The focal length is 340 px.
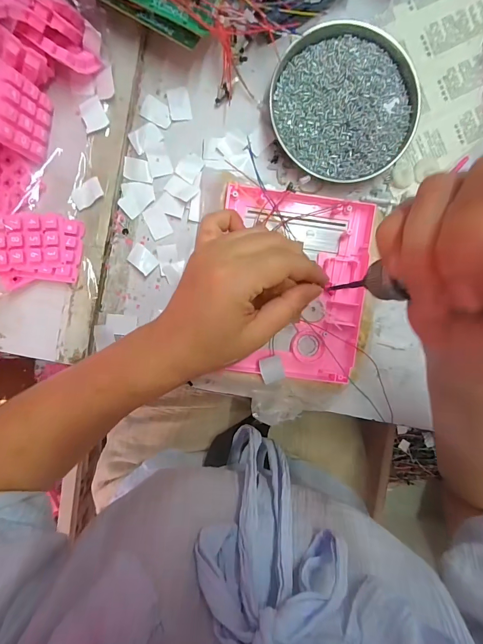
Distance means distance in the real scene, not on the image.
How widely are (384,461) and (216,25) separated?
26.25 inches

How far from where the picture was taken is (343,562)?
0.685 ft

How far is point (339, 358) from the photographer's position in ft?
1.037

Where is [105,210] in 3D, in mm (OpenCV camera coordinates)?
(-127, -104, 322)

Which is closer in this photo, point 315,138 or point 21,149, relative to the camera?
point 21,149

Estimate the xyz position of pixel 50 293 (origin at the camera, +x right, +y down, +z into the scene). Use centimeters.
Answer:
(-18.0, -2.7, 32.3)

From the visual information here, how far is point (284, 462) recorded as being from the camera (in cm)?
31.4

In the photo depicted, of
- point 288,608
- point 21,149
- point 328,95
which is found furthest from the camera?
point 328,95

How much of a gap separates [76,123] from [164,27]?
0.366ft

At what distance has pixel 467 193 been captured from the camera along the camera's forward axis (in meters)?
0.115

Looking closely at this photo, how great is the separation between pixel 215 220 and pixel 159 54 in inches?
7.73

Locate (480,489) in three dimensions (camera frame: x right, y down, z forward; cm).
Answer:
(17.9, 12.5, 25.6)

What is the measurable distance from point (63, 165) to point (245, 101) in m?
0.181

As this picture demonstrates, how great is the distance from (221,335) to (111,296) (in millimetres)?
175

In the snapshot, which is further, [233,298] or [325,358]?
[325,358]

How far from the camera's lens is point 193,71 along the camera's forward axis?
324mm

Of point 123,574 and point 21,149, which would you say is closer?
point 123,574

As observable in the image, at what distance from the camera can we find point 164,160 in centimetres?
33.0

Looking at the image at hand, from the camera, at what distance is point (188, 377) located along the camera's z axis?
243 mm

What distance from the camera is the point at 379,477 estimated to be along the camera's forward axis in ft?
2.066

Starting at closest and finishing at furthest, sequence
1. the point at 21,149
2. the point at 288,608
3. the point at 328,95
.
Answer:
1. the point at 288,608
2. the point at 21,149
3. the point at 328,95

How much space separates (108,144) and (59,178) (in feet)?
0.181

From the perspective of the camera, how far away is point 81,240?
32.1cm
